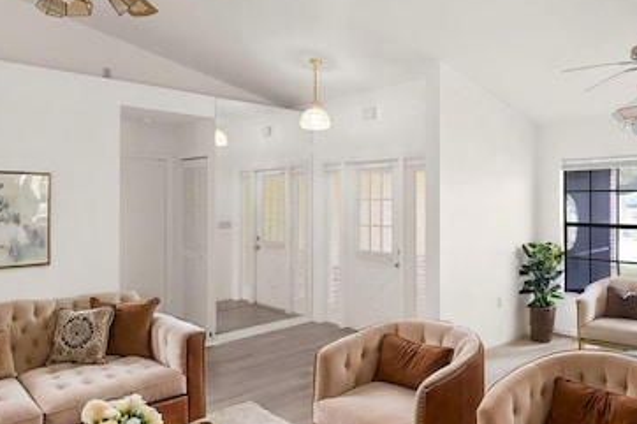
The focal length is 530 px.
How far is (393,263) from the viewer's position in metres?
5.96

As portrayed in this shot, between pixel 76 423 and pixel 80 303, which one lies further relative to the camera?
pixel 80 303

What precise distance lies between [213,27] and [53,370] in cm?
318

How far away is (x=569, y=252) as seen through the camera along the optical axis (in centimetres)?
599

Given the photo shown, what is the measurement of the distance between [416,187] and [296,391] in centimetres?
254

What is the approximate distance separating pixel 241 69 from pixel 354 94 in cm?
133

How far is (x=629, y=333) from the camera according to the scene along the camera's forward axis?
454cm

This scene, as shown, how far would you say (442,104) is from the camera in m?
4.78

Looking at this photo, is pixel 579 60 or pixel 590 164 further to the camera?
pixel 590 164

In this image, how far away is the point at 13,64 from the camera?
4559mm

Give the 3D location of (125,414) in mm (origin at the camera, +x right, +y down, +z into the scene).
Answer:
(-780, 837, 2303)

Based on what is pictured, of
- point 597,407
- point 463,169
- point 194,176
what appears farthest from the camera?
point 194,176

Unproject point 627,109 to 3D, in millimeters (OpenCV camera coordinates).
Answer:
(2002, -661, 3173)

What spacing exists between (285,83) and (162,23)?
152cm

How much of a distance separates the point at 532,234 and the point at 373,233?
190 centimetres

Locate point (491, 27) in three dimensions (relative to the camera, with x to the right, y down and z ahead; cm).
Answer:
(137, -145, 397)

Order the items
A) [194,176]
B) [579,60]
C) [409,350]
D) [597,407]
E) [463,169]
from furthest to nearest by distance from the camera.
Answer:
[194,176], [463,169], [579,60], [409,350], [597,407]

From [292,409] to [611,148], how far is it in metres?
4.26

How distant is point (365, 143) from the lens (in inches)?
246

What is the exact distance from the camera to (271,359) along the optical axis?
5.35 m

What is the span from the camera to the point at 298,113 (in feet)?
23.1

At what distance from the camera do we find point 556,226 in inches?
232

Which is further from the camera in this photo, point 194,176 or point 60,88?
point 194,176
